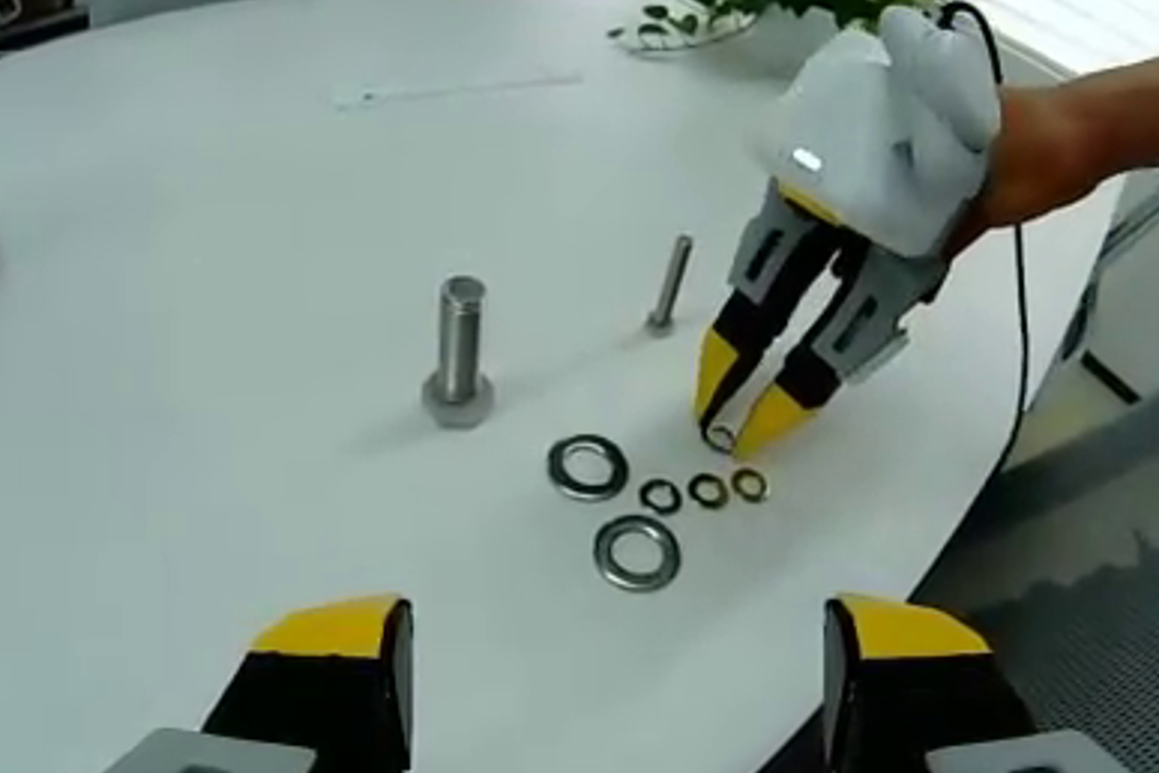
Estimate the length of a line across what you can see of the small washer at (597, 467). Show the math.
Physical span ≈ 3.5 cm
Edges: (549, 467), (627, 467)
Apparent span = 627 − 549 = 78 px
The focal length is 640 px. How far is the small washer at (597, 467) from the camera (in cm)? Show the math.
Distance = focal length × physical span ÷ apparent span = 640 × 3.5 ÷ 78 = 28.7 cm
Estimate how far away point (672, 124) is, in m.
0.64
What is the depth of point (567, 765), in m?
0.18
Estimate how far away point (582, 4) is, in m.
1.10
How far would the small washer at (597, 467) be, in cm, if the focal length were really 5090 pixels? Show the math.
Distance = focal length × physical span ÷ apparent span = 5090 × 3.5 ÷ 78 = 228.4 cm
